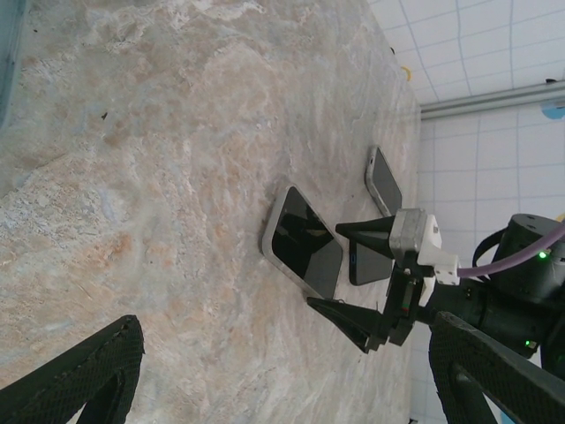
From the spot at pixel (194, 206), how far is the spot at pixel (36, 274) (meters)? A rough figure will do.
0.10
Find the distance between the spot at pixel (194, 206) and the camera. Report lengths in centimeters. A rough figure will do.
24
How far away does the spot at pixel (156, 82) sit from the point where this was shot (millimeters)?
216
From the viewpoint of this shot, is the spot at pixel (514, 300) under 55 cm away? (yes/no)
Yes.
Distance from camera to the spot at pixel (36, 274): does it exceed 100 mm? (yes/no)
Yes.
